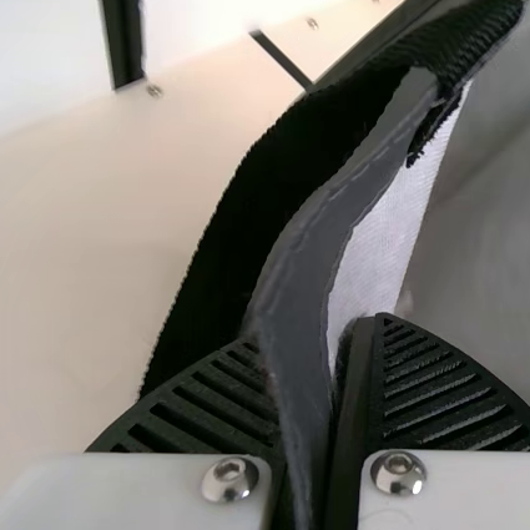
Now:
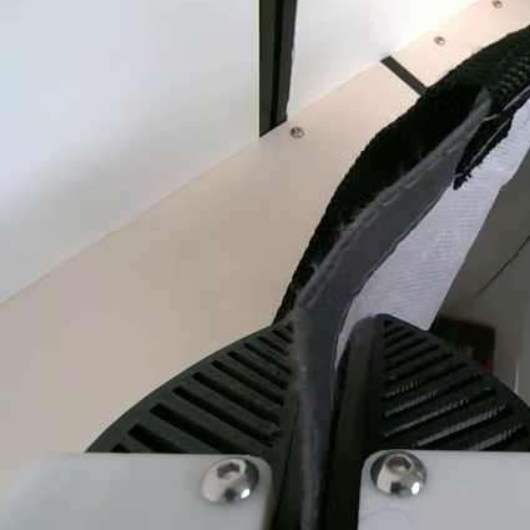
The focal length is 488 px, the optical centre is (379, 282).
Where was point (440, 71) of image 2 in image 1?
[311, 51]
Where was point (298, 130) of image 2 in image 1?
[157, 89]
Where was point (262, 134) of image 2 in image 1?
[116, 87]
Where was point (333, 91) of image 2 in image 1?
[198, 57]
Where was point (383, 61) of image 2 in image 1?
[252, 34]
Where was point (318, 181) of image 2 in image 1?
[171, 137]
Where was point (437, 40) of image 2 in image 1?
[310, 23]
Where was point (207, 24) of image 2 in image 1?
out of view
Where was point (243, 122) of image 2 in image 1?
[92, 71]
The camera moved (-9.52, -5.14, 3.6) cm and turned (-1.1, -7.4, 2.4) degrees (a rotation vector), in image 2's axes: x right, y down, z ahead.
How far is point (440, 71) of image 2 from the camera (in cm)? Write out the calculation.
Same point in image 1: (311, 51)
Lens distortion: small
Without the rotation = (311, 51) rotated by (1.1, 7.4, -2.4) degrees = (364, 44)
Parallax in x = 364 − 440 = -76 px
Pixels from centre = 364 − 379 = -15 px
Depth = (focal length × move right − pixels from centre × move ahead) / parallax = (488 × (-9.52) − (-15) × 3.6) / (-76) = (-4645.76 − (-54)) / (-76) = -4591.76 / (-76) = 60.4 cm
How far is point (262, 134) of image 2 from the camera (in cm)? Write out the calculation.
Same point in image 1: (116, 87)
Lens distortion: small
Without the rotation = (116, 87) rotated by (1.1, 7.4, -2.4) degrees = (183, 97)
Parallax in x = 183 − 262 = -79 px
Pixels from centre = 183 − 379 = -196 px
Depth = (focal length × move right − pixels from centre × move ahead) / parallax = (488 × (-9.52) − (-196) × 3.6) / (-79) = (-4645.76 − (-705.6)) / (-79) = -3940.16 / (-79) = 49.9 cm
